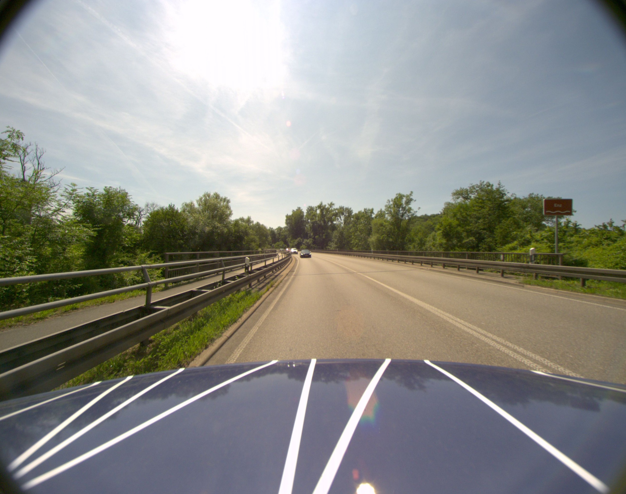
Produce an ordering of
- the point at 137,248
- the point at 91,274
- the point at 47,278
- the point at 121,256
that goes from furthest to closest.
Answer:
1. the point at 137,248
2. the point at 121,256
3. the point at 91,274
4. the point at 47,278

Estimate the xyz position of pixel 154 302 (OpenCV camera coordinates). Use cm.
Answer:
(-447, 149, 615)

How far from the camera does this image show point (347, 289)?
869cm

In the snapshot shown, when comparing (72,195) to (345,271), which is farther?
(345,271)

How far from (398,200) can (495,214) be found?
44.3 ft

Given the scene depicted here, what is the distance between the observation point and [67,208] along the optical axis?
296 inches

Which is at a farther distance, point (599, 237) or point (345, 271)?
point (345, 271)

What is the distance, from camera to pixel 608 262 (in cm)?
778

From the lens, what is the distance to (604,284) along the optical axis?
566cm

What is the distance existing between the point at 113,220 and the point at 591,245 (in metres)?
20.8

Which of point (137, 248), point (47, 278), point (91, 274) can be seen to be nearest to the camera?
point (47, 278)

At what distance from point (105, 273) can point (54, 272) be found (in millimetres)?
2811

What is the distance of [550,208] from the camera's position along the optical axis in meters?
8.04

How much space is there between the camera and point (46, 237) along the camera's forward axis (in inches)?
260

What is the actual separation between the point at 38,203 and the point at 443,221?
30.3 m

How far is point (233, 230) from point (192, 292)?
32100 millimetres

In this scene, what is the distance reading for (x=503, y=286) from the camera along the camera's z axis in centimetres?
807

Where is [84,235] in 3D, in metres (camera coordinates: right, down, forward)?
(-7.60, -0.45, 7.26)

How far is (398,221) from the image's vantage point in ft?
112

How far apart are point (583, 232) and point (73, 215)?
23.5 m

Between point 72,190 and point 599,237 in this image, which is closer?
point 72,190

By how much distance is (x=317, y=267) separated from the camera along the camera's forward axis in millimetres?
18676

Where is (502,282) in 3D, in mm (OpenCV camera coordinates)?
(7390, 1292, 8639)
